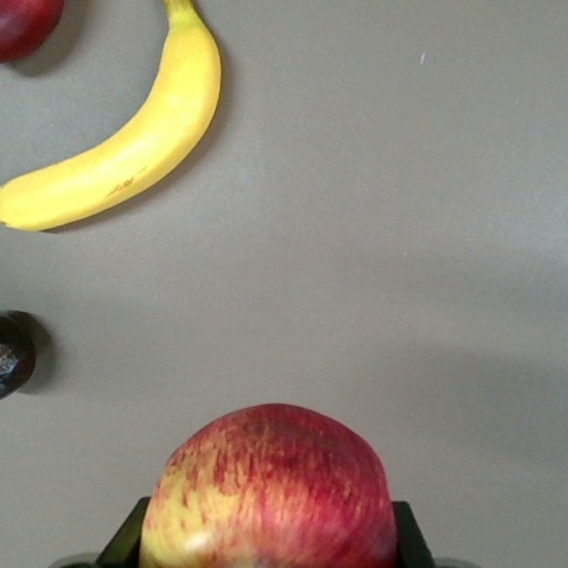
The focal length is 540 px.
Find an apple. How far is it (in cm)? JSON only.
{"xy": [267, 546], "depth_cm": 11.6}
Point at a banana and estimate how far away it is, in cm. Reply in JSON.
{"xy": [70, 191], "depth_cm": 33.3}
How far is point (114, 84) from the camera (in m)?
0.353
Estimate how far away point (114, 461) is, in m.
0.412
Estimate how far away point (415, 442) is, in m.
0.397
